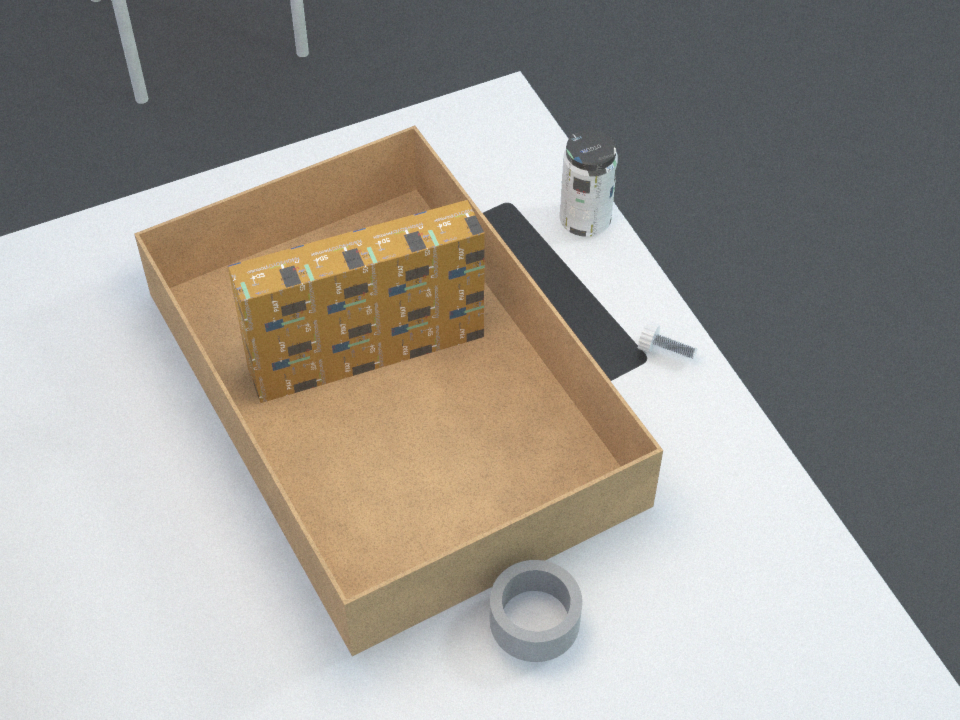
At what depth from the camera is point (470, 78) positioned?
3.406 metres

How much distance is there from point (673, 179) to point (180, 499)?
1703 millimetres

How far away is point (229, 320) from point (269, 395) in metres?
0.144

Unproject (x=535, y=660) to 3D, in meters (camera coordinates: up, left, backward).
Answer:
(-0.333, -0.061, -1.670)

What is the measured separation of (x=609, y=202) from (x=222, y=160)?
1446mm

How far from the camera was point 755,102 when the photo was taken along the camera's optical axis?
11.027 feet

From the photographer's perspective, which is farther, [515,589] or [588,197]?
[588,197]

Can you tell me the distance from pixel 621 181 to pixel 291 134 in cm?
72.7

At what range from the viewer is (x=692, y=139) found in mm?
3290

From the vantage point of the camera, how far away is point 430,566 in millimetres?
1617

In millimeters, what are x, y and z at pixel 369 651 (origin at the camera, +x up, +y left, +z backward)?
(-325, 123, -1681)

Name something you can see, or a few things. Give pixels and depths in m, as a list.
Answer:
- bolt (663, 342): 1.918 m
- jar (588, 183): 1.969 m

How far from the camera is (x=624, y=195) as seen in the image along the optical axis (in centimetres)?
318.7

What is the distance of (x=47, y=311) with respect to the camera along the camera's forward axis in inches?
77.81

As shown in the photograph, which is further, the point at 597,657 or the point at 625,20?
the point at 625,20

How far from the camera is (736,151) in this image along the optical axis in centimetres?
326.7

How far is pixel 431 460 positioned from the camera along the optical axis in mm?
1832

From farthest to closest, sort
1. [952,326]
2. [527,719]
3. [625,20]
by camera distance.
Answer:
[625,20], [952,326], [527,719]
